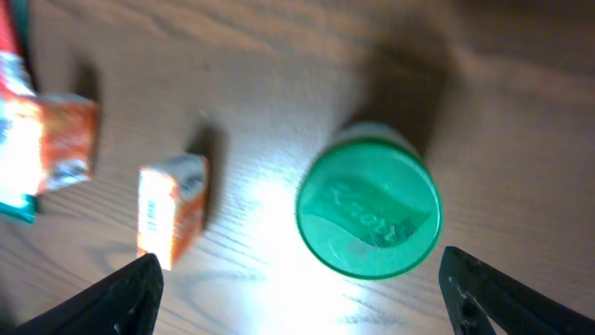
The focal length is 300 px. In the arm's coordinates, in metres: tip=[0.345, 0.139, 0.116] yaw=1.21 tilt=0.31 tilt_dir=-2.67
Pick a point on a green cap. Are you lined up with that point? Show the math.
Green cap: at (368, 210)
Going straight down, the gripper lands at: (319, 218)
Error right in the image ≈ 0.023 m
Error up in the image ≈ 0.005 m
Image right, in the arm's axes = (cos(yaw), sin(yaw)) = (cos(1.21), sin(1.21)) = (0.353, 0.936)
Image up, in the arm's axes = (-sin(yaw), cos(yaw)) = (-0.936, 0.353)
Move = error right × image right + error up × image up = 0.023 × (0.353, 0.936) + 0.005 × (-0.936, 0.353) = (0.003, 0.023) m
New position = tip + move = (0.345, 0.139) + (0.003, 0.023) = (0.348, 0.162) m
Length of the move = √(0.003² + 0.023²) = 0.023 m
Lined up (within 0.02 m)? 0.023 ≥ 0.02, so no
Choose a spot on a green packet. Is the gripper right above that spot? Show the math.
Green packet: at (19, 212)
Going straight down, the gripper lands at: (319, 218)
Error right in the image ≈ -0.314 m
Error up in the image ≈ -0.059 m
Image right, in the arm's axes = (cos(yaw), sin(yaw)) = (cos(1.21), sin(1.21)) = (0.353, 0.936)
Image up, in the arm's axes = (-sin(yaw), cos(yaw)) = (-0.936, 0.353)
Move = error right × image right + error up × image up = -0.314 × (0.353, 0.936) + (-0.059) × (-0.936, 0.353) = (-0.056, -0.315) m
New position = tip + move = (0.345, 0.139) + (-0.056, -0.315) = (0.289, -0.176) m
Length of the move = √((-0.056)² + (-0.315)²) = 0.320 m
Lined up (within 0.02 m)? 0.320 ≥ 0.02, so no
